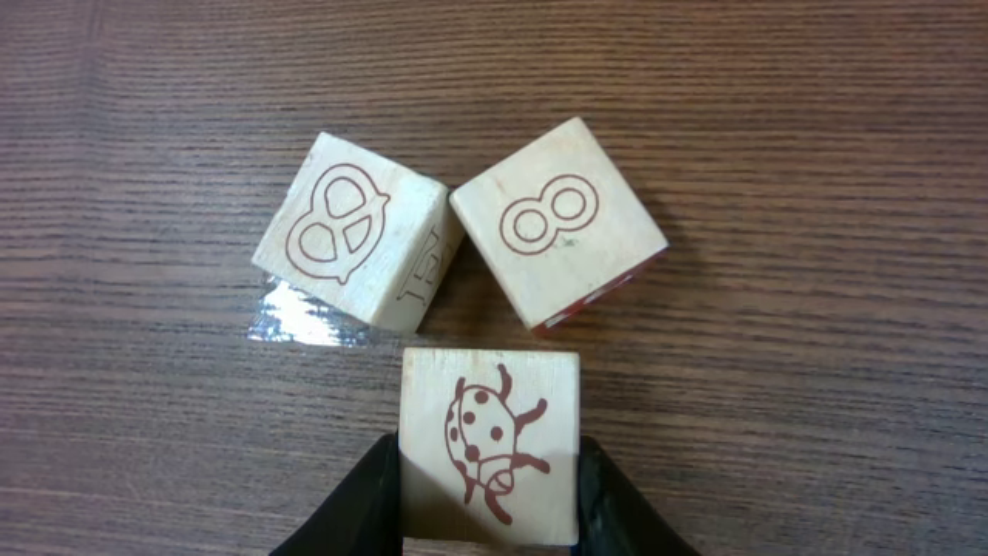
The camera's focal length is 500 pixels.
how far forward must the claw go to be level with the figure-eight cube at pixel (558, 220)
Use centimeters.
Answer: about 1.7 centimeters
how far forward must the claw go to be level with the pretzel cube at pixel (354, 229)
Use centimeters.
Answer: about 2.0 centimeters
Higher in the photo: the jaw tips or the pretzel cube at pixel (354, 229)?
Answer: the pretzel cube at pixel (354, 229)
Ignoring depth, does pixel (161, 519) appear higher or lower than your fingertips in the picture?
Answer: lower
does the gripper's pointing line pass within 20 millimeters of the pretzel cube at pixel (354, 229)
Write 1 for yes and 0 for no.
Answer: 0
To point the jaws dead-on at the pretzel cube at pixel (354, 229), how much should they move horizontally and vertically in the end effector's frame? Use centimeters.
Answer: 2.6 centimeters left; 3.9 centimeters up
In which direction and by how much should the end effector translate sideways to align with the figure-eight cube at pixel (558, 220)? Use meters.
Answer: 0.013 meters right
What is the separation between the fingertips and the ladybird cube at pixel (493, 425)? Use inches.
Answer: about 0.6 inches
